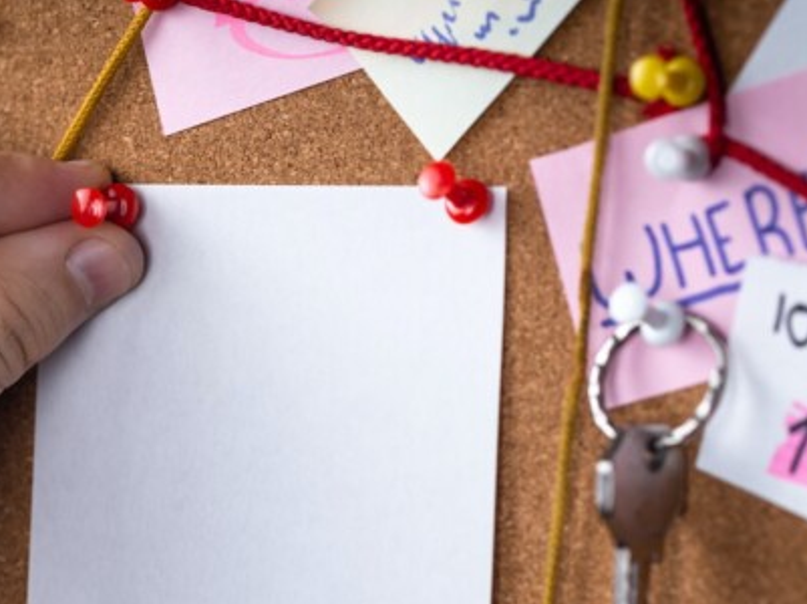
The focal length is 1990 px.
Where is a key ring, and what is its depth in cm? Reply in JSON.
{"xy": [701, 407], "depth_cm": 33.2}
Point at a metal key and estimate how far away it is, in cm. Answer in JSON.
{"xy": [636, 540], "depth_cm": 33.0}
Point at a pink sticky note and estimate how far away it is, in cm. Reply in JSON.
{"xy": [703, 216], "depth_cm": 33.4}
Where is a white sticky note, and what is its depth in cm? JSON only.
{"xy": [276, 478], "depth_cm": 36.6}
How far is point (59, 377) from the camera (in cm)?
38.6
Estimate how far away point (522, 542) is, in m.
0.351
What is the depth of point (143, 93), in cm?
37.8
